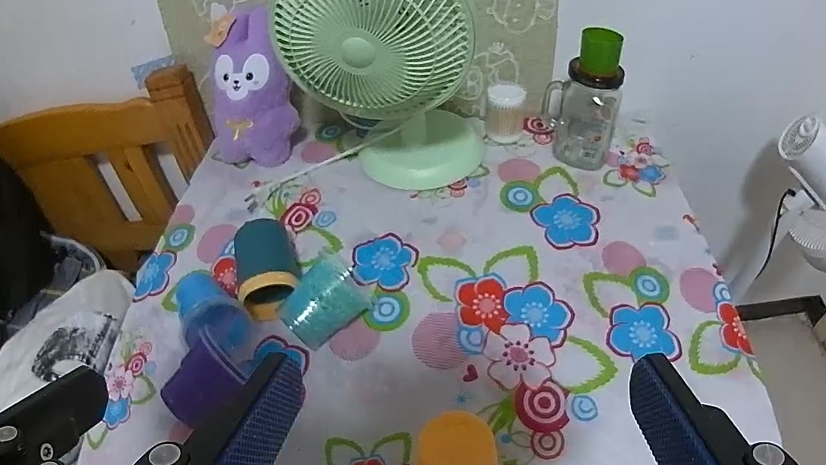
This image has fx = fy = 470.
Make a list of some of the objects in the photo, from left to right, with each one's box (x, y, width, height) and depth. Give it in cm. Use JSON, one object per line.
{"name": "purple cup", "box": [161, 328, 84, 100], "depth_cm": 34.5}
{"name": "blue plastic cup", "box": [175, 271, 79, 88], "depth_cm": 38.2}
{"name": "purple plush toy", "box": [206, 6, 94, 161], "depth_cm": 58.8}
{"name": "cotton swab container", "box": [278, 252, 92, 97], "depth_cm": 41.1}
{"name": "cotton swab container", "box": [485, 83, 42, 60], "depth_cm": 62.3}
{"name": "glass jar", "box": [542, 58, 82, 112], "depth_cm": 57.4}

